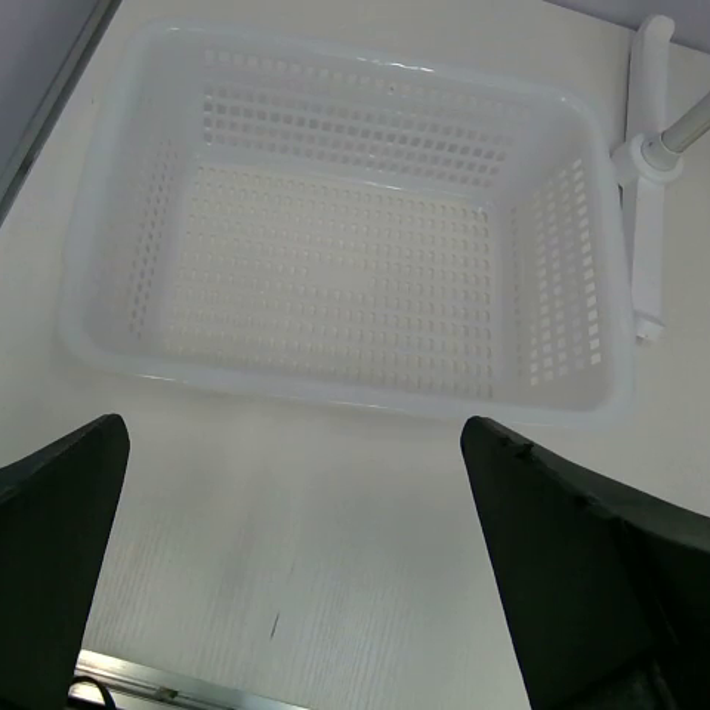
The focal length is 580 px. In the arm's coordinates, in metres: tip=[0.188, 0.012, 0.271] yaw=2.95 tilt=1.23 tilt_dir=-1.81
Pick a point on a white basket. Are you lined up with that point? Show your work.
White basket: at (312, 221)
Spot straight below the gripper: (250, 521)
Offset right in the image: about 0.039 m
Offset up in the image: about 0.240 m
Image right, in the arm's axes = (cos(yaw), sin(yaw)) = (cos(2.95), sin(2.95)) = (-0.982, 0.190)
Image up, in the arm's axes = (-sin(yaw), cos(yaw)) = (-0.190, -0.982)
Move = offset right * image right + offset up * image up = 0.039 * (-0.982, 0.190) + 0.240 * (-0.190, -0.982) = (-0.084, -0.228) m
New position = tip + move = (0.188, 0.012) + (-0.084, -0.228) = (0.104, -0.216) m
Distance to move = sqrt((-0.084)^2 + (-0.228)^2) = 0.243 m
Lined up (within 0.02 m)? 0.243 >= 0.02, so no
